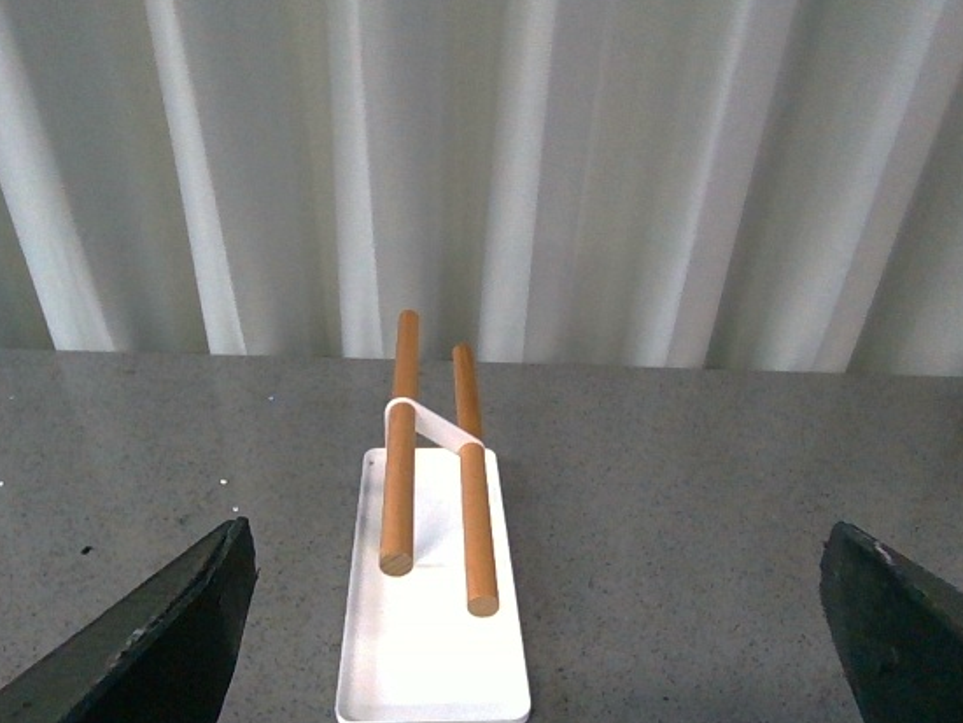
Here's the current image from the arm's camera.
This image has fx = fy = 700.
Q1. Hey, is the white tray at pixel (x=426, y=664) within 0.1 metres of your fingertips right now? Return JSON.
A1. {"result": false}

